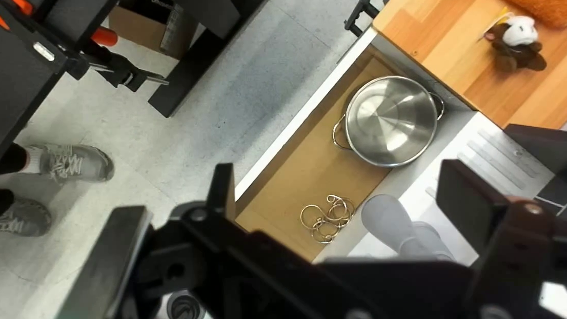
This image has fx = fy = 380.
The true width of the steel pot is 5 inches.
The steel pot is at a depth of 21 inches.
